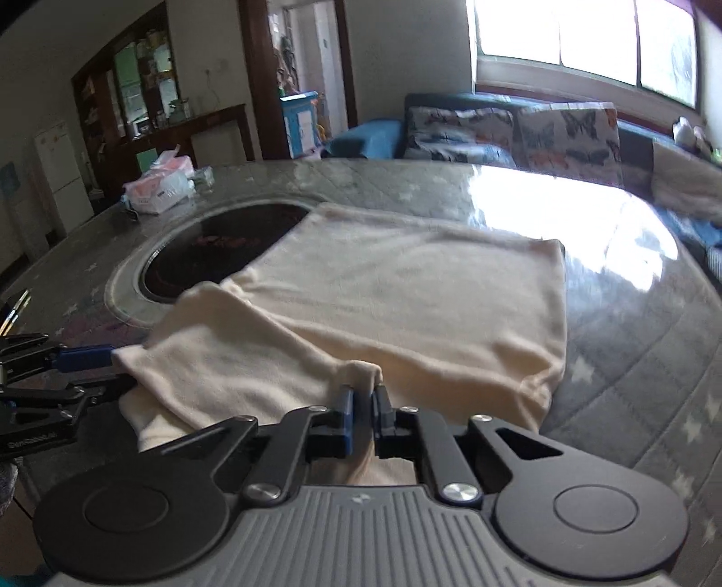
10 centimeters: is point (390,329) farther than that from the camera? Yes
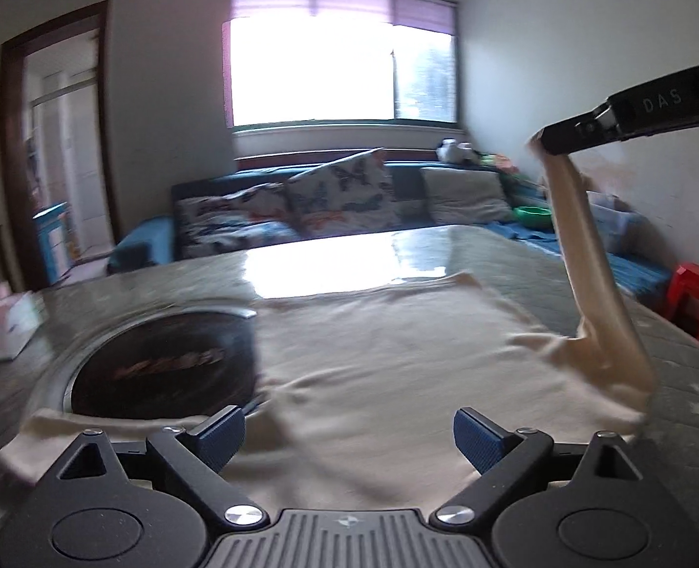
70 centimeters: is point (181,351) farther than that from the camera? No
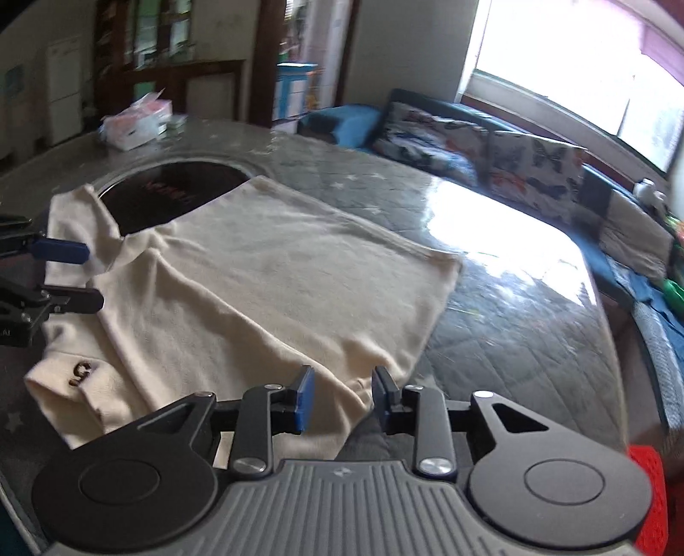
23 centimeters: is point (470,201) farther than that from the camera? Yes
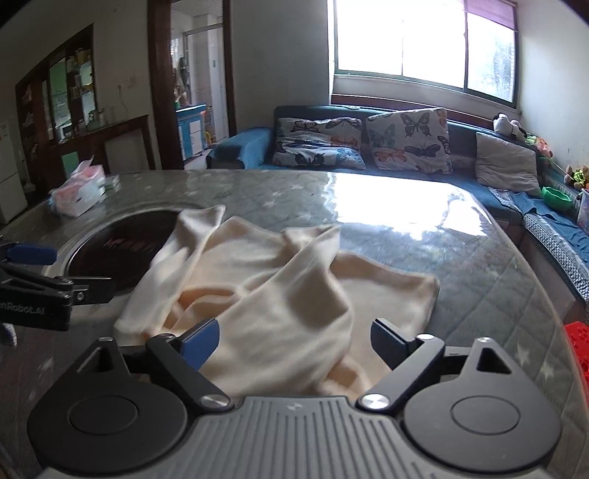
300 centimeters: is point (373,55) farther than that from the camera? No
